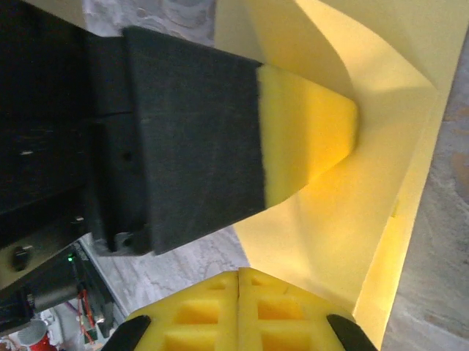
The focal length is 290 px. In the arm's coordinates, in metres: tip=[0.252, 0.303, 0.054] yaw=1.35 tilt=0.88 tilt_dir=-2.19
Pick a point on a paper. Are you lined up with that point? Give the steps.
Paper: at (352, 219)
Going straight down, the gripper lands at: (304, 252)
Error right in the image ≈ 0.020 m
Error up in the image ≈ 0.018 m
Image right, in the arm's axes = (cos(yaw), sin(yaw)) = (cos(1.35), sin(1.35)) = (0.219, 0.976)
Image up, in the arm's axes = (-sin(yaw), cos(yaw)) = (-0.976, 0.219)
Move = error right * image right + error up * image up = 0.020 * (0.219, 0.976) + 0.018 * (-0.976, 0.219) = (-0.013, 0.023) m
Goal = tip + move = (0.252, 0.303) + (-0.013, 0.023) = (0.239, 0.326) m
Length of the move = sqrt((-0.013)^2 + 0.023^2) = 0.026 m
Lined up (within 0.02 m)? 0.026 >= 0.02, so no
